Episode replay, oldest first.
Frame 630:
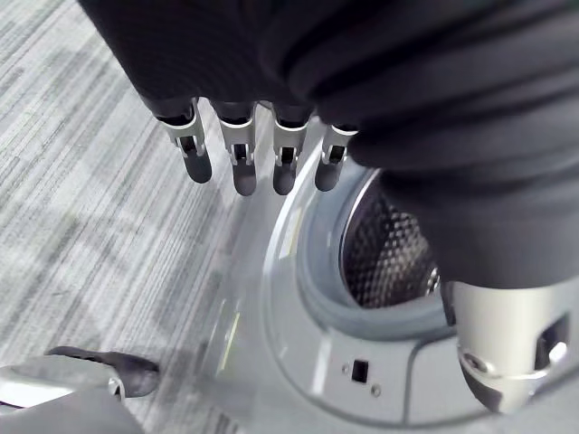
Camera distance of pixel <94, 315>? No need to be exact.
About 48 cm.
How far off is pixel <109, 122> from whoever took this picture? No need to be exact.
About 57 cm.
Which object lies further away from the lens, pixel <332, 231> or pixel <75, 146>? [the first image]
Pixel <75, 146>.
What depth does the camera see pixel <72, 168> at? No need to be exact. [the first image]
About 52 cm.
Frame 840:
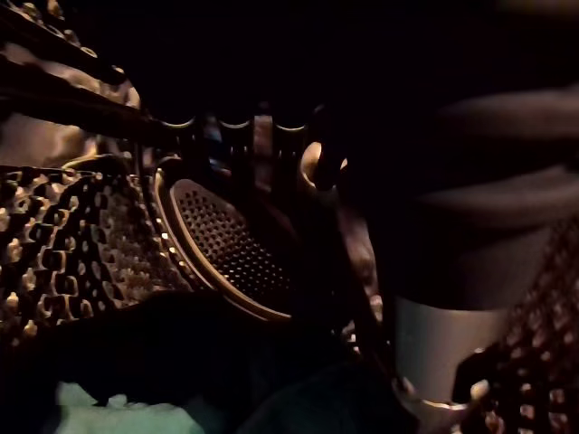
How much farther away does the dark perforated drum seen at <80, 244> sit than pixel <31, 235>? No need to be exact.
About 5 cm.
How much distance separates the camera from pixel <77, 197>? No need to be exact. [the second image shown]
About 34 cm.
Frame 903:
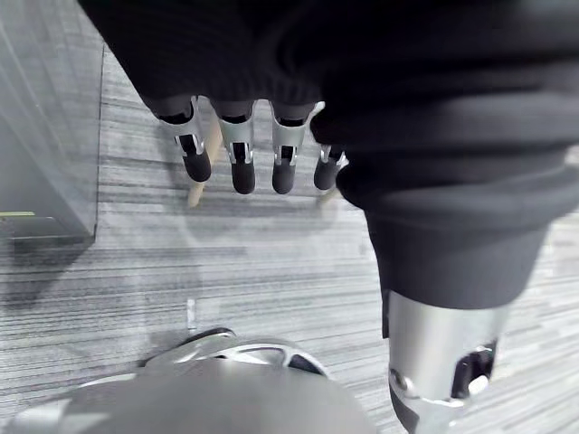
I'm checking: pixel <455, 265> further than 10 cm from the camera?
No.
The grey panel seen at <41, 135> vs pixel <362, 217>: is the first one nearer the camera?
Yes.
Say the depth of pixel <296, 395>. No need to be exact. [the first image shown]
About 26 cm.
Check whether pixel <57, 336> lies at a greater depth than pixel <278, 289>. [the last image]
No.
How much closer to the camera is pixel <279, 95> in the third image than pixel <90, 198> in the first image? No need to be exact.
44 cm.
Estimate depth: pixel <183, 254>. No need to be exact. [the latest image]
About 59 cm.
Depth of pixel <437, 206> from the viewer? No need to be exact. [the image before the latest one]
About 6 cm.
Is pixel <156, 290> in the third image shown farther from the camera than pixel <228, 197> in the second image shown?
Yes.
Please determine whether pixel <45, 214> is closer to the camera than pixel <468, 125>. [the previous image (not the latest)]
No.
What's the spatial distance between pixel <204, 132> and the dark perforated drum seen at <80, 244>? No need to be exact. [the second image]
About 33 cm.
